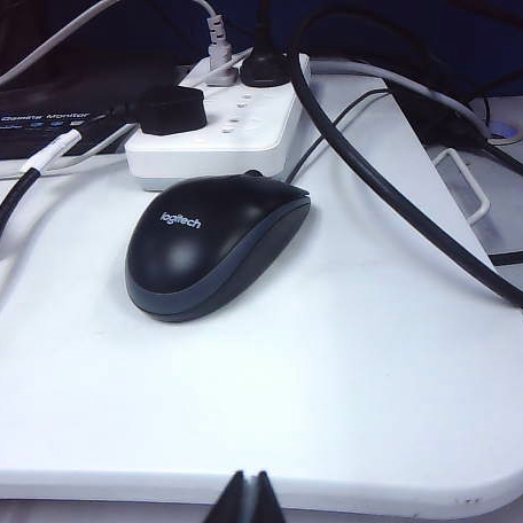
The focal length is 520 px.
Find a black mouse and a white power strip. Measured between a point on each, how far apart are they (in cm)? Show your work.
Black mouse: pixel (208, 235), depth ≈ 21.6 cm
White power strip: pixel (247, 134), depth ≈ 30.3 cm
Gap in the image plane ≈ 6.5 cm
Depth gap = 30.3 - 21.6 = 8.7 cm
Distance = sqrt(gap in the image plane^2 + depth gap^2) = sqrt(6.5^2 + 8.7^2) = 10.9 cm
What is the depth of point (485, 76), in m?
0.56
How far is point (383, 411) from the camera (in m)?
0.18
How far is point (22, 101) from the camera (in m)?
0.42
